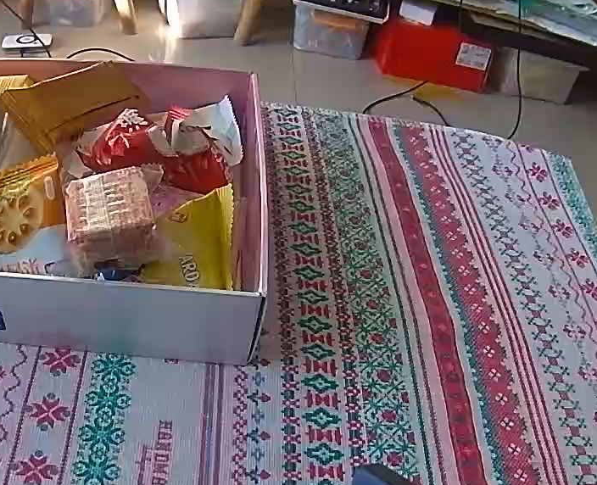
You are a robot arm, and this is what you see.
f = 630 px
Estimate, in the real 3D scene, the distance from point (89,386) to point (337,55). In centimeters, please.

112.3cm

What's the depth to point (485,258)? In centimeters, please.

37.3cm

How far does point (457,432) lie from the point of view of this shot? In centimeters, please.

27.4cm

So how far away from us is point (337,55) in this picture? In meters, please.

1.267m

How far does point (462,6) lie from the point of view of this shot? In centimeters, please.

114.1cm

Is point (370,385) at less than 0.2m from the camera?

No

